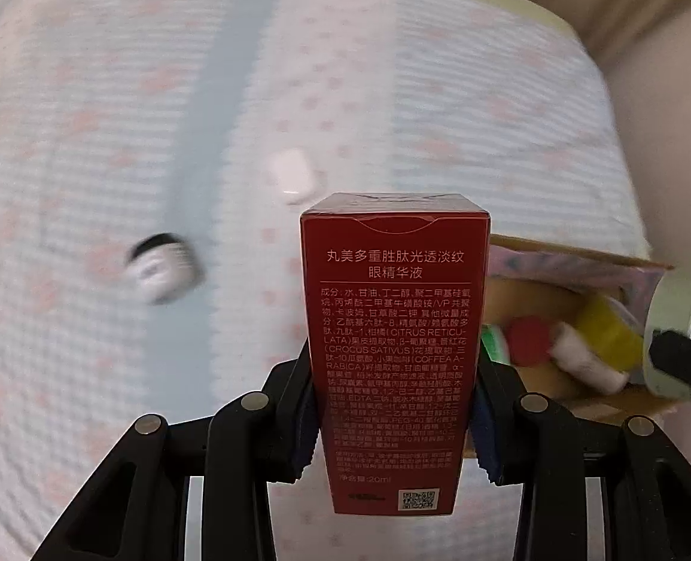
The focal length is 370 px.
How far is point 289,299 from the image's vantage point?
0.337 meters

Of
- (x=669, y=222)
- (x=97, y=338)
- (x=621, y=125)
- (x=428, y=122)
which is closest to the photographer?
(x=97, y=338)

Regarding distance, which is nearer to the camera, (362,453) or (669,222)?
(362,453)

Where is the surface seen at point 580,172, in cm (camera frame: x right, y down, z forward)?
(32.5, -14.6, 41.7)

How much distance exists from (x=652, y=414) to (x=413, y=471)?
1.122 feet

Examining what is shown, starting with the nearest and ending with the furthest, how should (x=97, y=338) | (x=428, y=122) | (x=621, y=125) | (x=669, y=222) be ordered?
(x=97, y=338), (x=428, y=122), (x=669, y=222), (x=621, y=125)

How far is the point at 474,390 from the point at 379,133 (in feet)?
1.150

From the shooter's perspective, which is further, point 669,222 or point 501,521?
point 669,222

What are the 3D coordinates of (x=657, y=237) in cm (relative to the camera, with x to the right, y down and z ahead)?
(62.9, -7.2, 54.3)

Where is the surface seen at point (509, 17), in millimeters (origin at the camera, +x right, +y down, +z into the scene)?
(269, -449, 461)

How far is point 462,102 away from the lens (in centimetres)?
40.8

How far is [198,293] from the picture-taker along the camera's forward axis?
32.3cm

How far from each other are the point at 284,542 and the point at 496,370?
0.316 metres

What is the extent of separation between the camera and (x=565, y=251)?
0.281 meters

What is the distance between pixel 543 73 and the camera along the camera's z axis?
0.447m

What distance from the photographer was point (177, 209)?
1.090ft

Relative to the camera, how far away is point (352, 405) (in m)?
0.086

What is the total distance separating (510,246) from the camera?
0.908 ft

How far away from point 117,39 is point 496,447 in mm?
569

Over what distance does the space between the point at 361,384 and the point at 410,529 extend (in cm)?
31.5

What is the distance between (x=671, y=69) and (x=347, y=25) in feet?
2.241

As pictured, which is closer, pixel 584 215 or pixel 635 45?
pixel 584 215

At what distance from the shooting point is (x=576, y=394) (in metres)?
0.350
